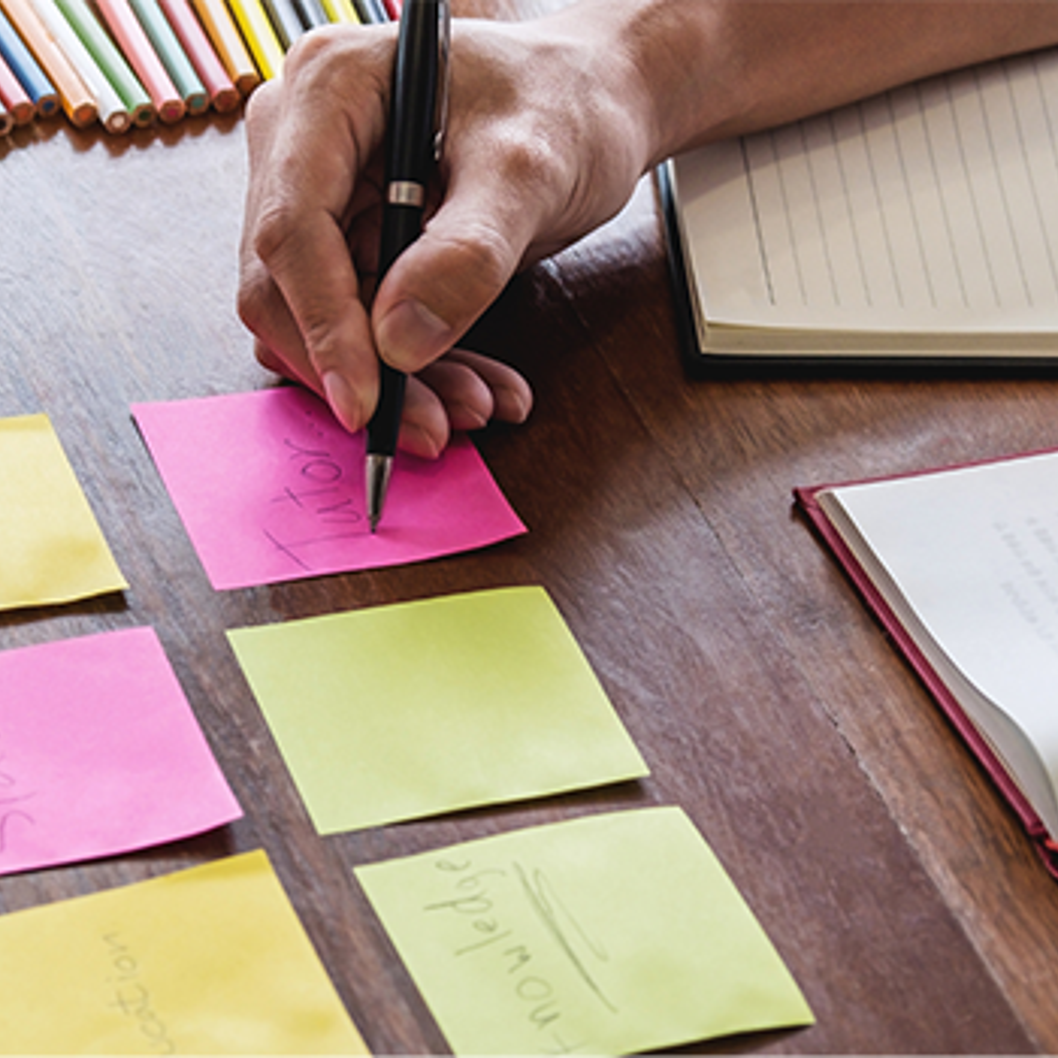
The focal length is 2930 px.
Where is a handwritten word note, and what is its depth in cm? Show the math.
Location: (433, 708)
Opposite edges: (258, 702), (621, 720)
Size in the image = sqrt((621 - 258)^2 + (720 - 702)^2) = 363 px
Real size ≈ 7.5 cm
Distance from the camera = focal length * real size / size in the image = 2930 * 7.5 / 363 = 60.5 cm
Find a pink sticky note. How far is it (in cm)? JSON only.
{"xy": [34, 754], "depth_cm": 58.5}
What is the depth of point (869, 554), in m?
0.65
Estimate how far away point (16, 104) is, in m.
0.75
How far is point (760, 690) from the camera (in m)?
0.62
